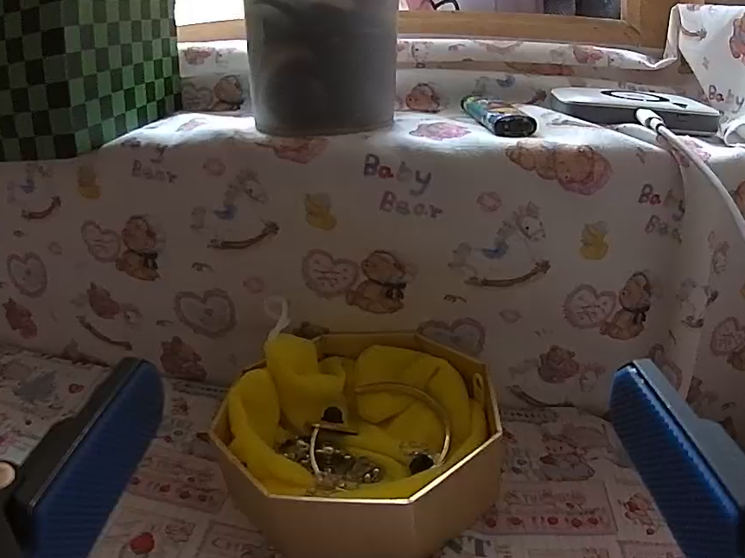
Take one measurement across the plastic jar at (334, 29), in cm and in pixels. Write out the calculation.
Physical size ≈ 7.6 cm
Edge pixels: (246, 29), (396, 29)
Size in pixels = 396 - 246 = 150 px
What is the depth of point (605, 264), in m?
0.24
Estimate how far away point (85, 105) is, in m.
0.23
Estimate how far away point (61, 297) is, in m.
0.28
